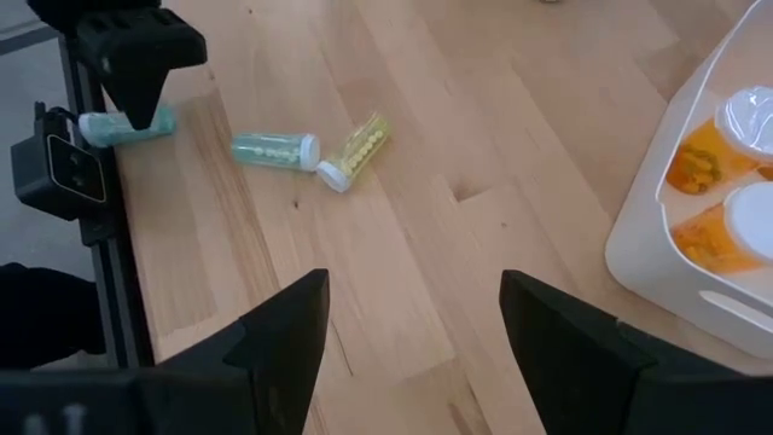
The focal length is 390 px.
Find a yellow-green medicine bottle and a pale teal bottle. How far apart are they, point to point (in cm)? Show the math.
Yellow-green medicine bottle: pixel (339, 168), depth ≈ 27.8 cm
Pale teal bottle: pixel (288, 151), depth ≈ 28.7 cm
Offset in the image plane ≈ 4.1 cm
Depth offset = 28.7 - 27.8 = 0.9 cm
Distance = √(offset in the image plane² + depth offset²) = √(4.1² + 0.9²) = 4.2 cm
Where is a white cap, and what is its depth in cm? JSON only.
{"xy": [750, 201], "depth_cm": 20.9}
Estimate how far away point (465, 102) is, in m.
0.318
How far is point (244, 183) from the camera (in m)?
0.304
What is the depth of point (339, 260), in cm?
28.1
